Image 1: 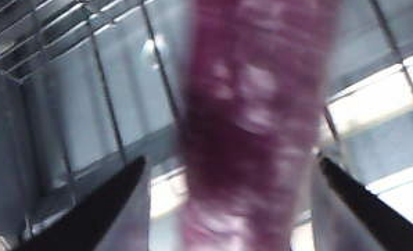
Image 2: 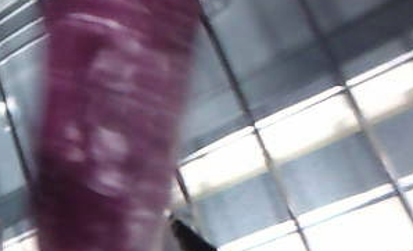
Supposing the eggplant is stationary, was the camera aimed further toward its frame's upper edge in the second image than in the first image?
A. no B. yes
B.
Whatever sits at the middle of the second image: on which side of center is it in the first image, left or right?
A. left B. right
B.
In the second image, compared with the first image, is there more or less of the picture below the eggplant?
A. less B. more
A.
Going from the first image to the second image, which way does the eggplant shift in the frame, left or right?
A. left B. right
A.
